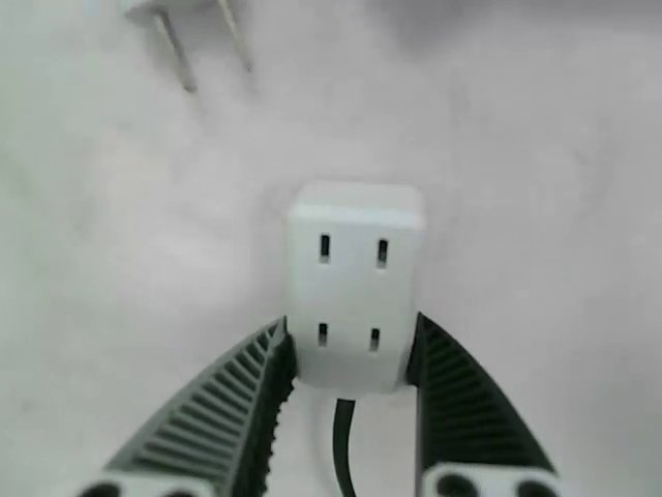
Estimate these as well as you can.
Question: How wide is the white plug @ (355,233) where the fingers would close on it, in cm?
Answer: 3 centimeters wide.

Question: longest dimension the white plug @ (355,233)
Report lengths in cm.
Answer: I make the white plug @ (355,233) about 5 centimeters.

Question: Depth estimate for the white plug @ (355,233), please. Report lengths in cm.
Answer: 10 centimeters.

